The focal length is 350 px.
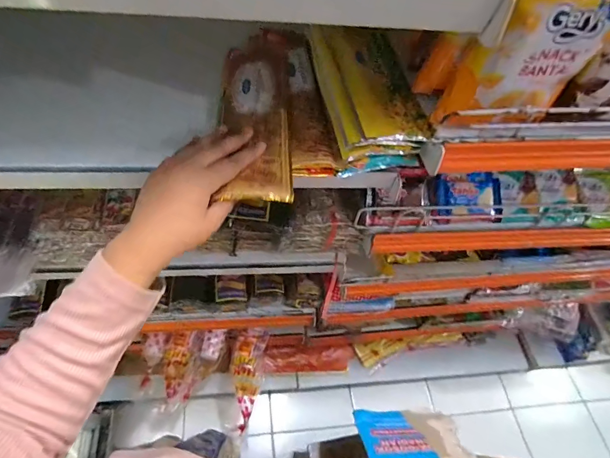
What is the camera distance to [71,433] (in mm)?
312

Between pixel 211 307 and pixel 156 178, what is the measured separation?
540 millimetres

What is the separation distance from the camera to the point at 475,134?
38.1cm

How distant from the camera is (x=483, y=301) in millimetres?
968

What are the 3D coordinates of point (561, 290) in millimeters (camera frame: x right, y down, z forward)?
(656, 155, 988)

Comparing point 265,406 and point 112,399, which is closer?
point 112,399

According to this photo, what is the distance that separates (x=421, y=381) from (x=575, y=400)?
63.6cm

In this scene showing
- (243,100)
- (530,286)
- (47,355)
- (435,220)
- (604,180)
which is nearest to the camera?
(47,355)

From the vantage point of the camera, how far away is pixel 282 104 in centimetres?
41.4

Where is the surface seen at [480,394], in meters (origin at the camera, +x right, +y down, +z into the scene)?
(0.651, 0.617, 1.433)

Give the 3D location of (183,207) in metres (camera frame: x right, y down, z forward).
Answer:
(-0.116, -0.021, 0.319)

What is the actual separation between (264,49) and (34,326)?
1.382 feet

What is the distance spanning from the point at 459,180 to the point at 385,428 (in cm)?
45.1

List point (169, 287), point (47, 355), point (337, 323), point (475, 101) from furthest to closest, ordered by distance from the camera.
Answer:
1. point (337, 323)
2. point (169, 287)
3. point (475, 101)
4. point (47, 355)

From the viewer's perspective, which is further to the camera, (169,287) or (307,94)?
(169,287)

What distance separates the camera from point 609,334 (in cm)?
142.6

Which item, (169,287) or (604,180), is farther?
(169,287)

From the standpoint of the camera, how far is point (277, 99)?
41.7 centimetres

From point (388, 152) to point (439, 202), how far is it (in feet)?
0.68

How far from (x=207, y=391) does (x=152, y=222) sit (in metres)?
1.04

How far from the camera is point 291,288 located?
817 millimetres

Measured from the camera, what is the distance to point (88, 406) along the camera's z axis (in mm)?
319

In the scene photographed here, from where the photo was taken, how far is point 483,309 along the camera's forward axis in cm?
103.0
